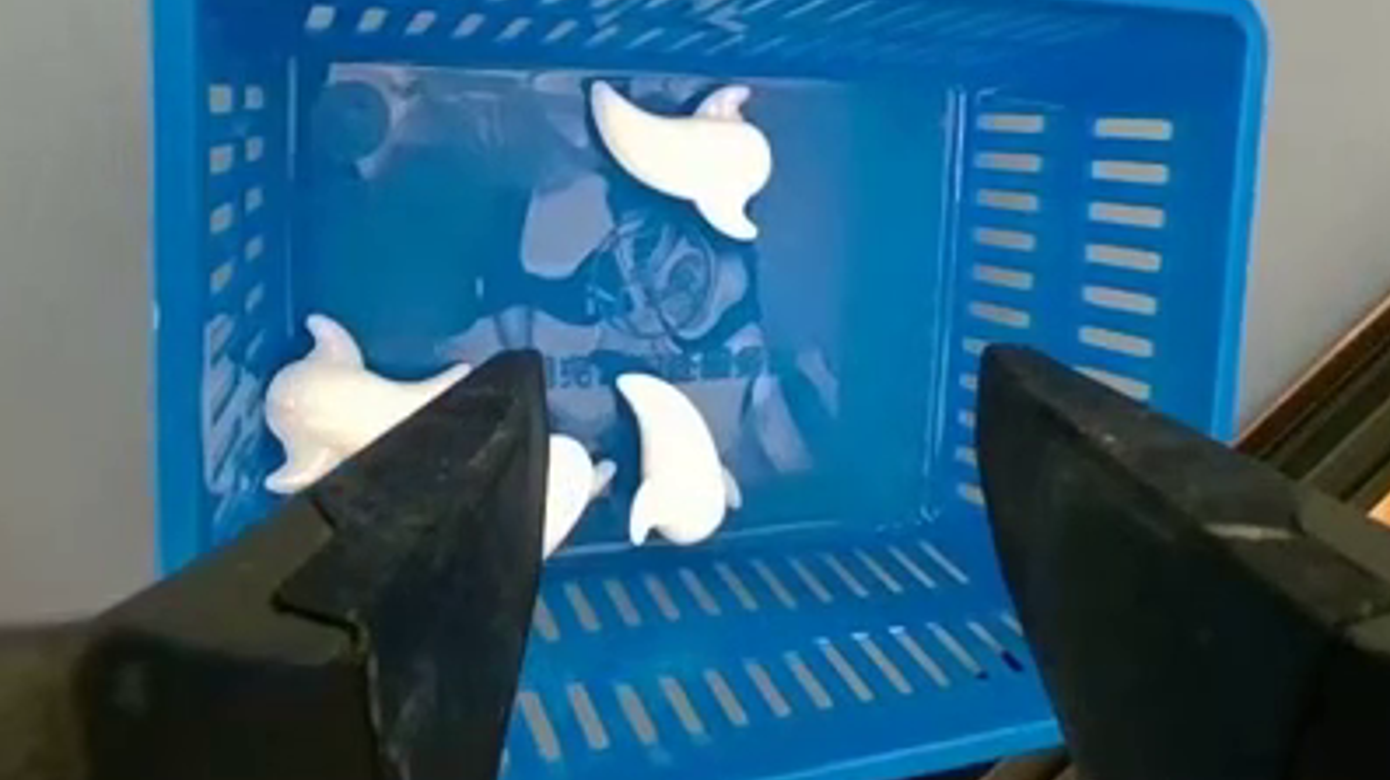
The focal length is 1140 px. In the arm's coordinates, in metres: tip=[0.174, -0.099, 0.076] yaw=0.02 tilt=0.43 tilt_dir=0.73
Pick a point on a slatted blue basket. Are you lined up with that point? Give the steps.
Slatted blue basket: at (1101, 232)
Going straight down, the gripper lands at: (544, 292)
Gap right in the picture ≈ 0.089 m
Gap up in the picture ≈ 0.010 m
Picture right, in the arm's axes = (cos(yaw), sin(yaw)) = (cos(0.02), sin(0.02)) = (1.000, 0.020)
Picture up, in the arm's axes = (-sin(yaw), cos(yaw)) = (-0.020, 1.000)
Move = gap right × picture right + gap up × picture up = 0.089 × (1.000, 0.020) + 0.010 × (-0.020, 1.000) = (0.089, 0.012) m
Target = tip + move = (0.174, -0.099) + (0.089, 0.012) = (0.263, -0.087) m
Length of the move = √(0.089² + 0.012²) = 0.090 m
Lined up (within 0.02 m)? 0.090 ≥ 0.02, so no
